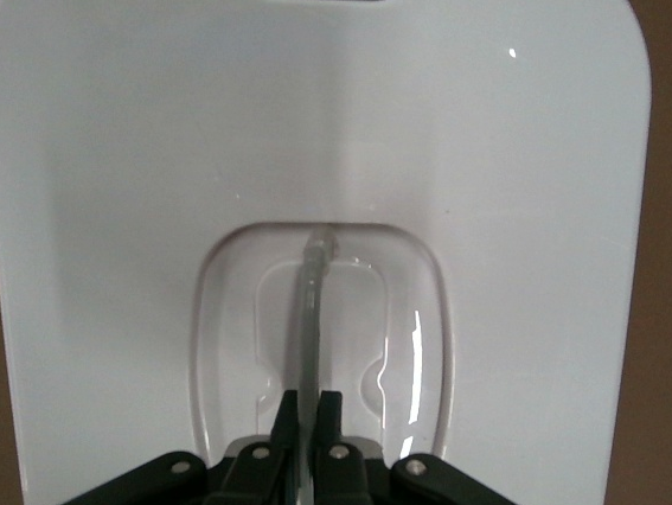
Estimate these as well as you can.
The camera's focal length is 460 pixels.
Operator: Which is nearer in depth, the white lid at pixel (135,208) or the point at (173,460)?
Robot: The point at (173,460) is closer to the camera.
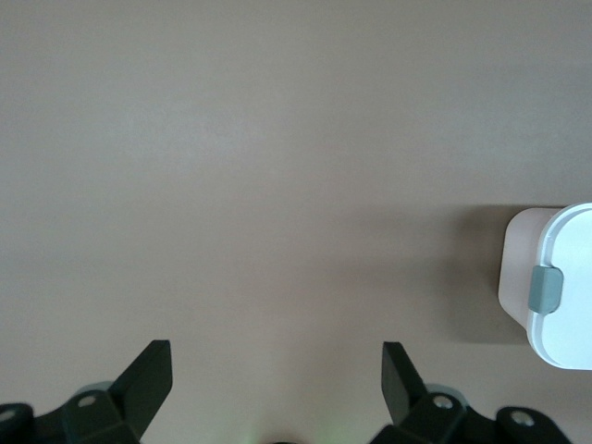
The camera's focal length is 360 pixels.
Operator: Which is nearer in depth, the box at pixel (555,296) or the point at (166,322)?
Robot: The box at pixel (555,296) is closer to the camera.
